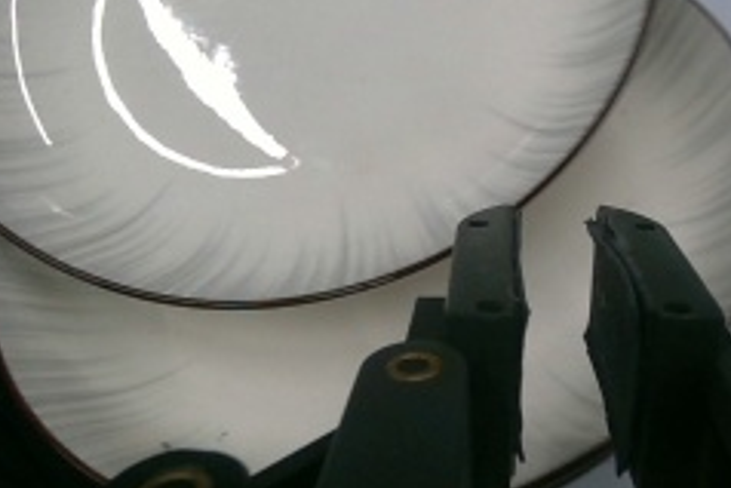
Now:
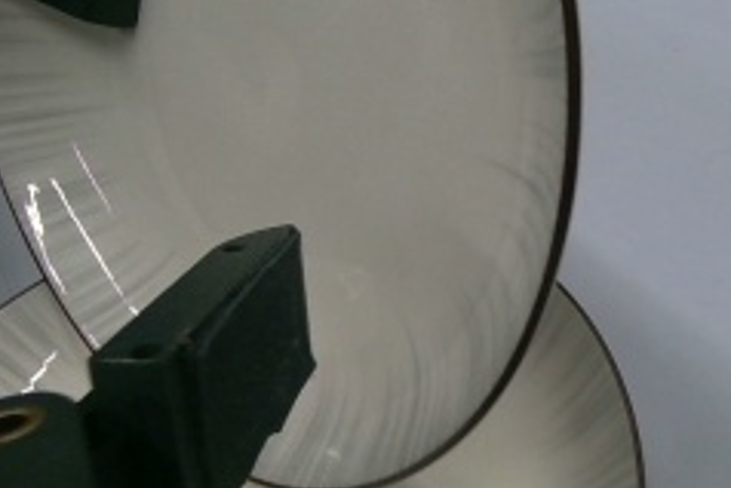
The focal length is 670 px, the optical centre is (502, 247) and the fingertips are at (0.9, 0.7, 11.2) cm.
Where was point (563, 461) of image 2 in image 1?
[685, 173]
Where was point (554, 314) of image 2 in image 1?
[676, 27]
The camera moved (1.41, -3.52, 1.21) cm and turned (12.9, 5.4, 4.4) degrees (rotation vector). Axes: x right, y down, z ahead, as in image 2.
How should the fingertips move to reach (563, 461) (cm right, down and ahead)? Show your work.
Match in image 1: (685, 173)
Lens distortion: small
Without the rotation = (685, 173) rotated by (-12.9, -5.4, -4.4) degrees = (618, 313)
Shift in y = 313 - 461 = -148 px
Pixels from centre = 313 - 247 = 66 px
Depth = (focal length * move down - pixels from centre * move ahead) / shift = (670 * (-3.52) - 66 * 1.21) / (-148) = (-2358.4 - 79.86) / (-148) = -2438.26 / (-148) = 16.5 cm
Right of the camera = (x - centre x) * depth / focal length = (563 - 502) * 16.5 / 670 = 1.5 cm
Down from the camera = (y - centre y) * depth / focal length = (461 - 247) * 16.5 / 670 = 5.3 cm
Offset = (right, down, depth) - fingertips = (1.5, 5.3, 16.5) - (0.9, 0.7, 11.2) = (0.6, 4.6, 5.3) cm
Would the fingertips close on that exact spot? no
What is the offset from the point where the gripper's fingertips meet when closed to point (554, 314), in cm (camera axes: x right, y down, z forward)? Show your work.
Match in image 1: (676, 27)
Lens distortion: small
Without the rotation = (676, 27) rotated by (-12.9, -5.4, -4.4) degrees = (593, 178)
Shift in y = 178 - 314 = -136 px
Pixels from centre = 178 - 247 = -69 px
Depth = (focal length * move down - pixels from centre * move ahead) / shift = (670 * (-3.52) - (-69) * 1.21) / (-136) = (-2358.4 - (-83.49)) / (-136) = -2274.91 / (-136) = 16.7 cm
Right of the camera = (x - centre x) * depth / focal length = (554 - 502) * 16.7 / 670 = 1.3 cm
Down from the camera = (y - centre y) * depth / focal length = (314 - 247) * 16.7 / 670 = 1.7 cm
Offset = (right, down, depth) - fingertips = (1.3, 1.7, 16.7) - (0.9, 0.7, 11.2) = (0.4, 1.0, 5.5) cm
Would the fingertips close on that exact spot? no
